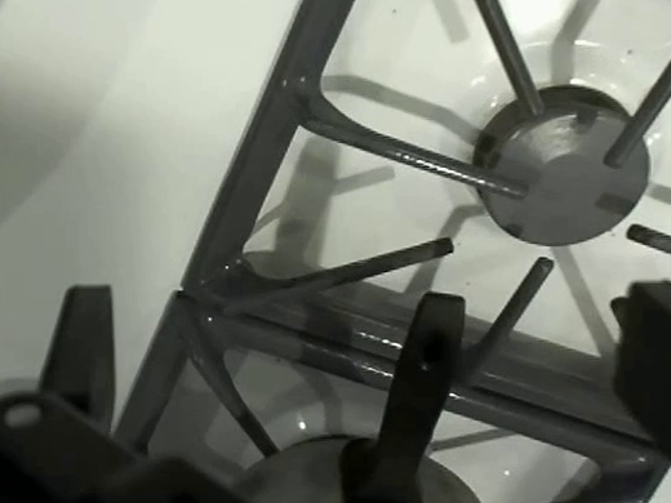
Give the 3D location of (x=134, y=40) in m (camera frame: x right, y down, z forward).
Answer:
(-0.081, -0.085, 0.372)

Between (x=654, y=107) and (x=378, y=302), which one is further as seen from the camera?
(x=378, y=302)

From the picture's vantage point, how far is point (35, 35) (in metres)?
0.368

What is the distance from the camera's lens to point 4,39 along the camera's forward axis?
367mm

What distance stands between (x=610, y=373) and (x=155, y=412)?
233 mm

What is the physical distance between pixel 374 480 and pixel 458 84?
0.560 feet

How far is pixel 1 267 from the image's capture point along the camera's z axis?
43.0cm

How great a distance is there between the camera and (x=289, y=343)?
447 millimetres

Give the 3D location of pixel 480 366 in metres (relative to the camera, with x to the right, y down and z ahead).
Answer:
(0.064, 0.052, 0.448)

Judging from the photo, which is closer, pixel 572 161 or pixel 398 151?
pixel 398 151

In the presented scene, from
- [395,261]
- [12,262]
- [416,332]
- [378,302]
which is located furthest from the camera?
[378,302]

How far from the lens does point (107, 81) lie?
38.1 centimetres

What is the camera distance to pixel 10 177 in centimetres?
40.4

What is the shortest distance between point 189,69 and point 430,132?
0.113 metres

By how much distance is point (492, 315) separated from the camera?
48.5cm

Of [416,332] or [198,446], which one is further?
[198,446]

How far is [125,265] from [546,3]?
0.215 m

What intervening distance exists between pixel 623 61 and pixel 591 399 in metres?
0.166

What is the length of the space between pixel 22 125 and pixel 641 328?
299mm

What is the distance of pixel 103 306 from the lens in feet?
0.480

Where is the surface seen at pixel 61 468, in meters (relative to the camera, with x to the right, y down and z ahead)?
(-0.030, 0.024, 0.102)

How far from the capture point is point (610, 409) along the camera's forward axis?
486 mm

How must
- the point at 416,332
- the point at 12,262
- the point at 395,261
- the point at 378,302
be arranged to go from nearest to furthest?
the point at 416,332, the point at 395,261, the point at 12,262, the point at 378,302
